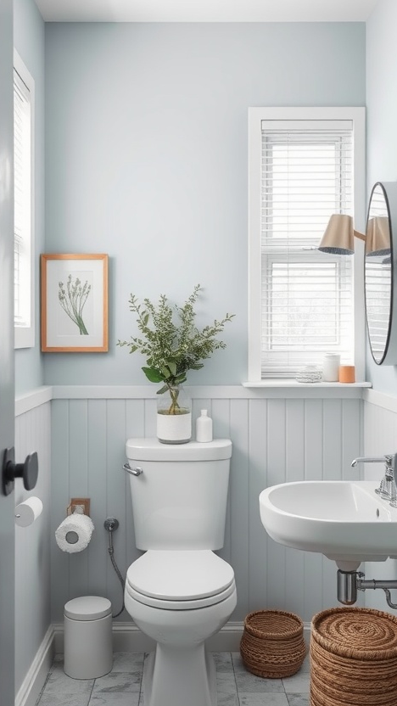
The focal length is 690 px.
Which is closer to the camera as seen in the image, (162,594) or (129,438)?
(162,594)

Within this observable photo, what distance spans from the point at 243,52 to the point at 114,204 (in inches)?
32.8

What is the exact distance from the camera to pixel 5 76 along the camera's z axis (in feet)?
3.96

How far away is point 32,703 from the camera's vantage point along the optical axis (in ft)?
7.91

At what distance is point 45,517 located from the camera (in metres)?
2.81

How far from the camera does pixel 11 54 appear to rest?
4.18ft

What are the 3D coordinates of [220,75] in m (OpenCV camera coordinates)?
(0.09, -1.16, 2.90)

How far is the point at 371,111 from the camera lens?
9.18 feet

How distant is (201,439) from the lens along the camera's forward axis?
9.17 feet

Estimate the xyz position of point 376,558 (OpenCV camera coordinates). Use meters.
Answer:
(0.50, 0.58, 1.92)

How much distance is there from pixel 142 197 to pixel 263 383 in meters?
0.93

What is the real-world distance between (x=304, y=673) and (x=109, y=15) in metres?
2.77

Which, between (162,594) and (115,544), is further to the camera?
(115,544)

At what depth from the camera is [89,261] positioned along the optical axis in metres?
2.89

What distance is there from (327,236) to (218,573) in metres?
1.30

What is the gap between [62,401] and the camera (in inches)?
114

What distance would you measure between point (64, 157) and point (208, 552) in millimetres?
1720

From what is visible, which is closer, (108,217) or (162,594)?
(162,594)

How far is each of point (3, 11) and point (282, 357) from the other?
1.98 metres

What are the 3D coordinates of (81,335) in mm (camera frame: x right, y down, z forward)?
(-494, -73, 2899)

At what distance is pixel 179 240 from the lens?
291cm
